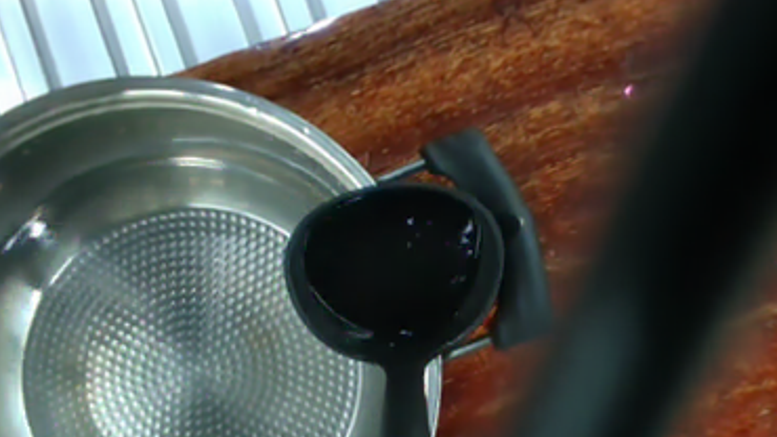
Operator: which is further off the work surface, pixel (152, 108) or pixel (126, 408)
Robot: It's pixel (152, 108).
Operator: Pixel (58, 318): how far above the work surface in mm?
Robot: Its height is 17 mm.
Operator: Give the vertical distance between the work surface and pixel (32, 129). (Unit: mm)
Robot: Its height is 88 mm.
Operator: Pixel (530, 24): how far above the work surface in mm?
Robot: It's 0 mm up.
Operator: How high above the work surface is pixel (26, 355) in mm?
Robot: Its height is 18 mm.
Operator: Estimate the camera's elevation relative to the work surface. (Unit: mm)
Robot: The camera is at 546 mm.
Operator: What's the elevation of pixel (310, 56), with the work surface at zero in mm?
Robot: It's 0 mm up.
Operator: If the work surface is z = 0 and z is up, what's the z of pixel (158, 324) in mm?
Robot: Its height is 15 mm.
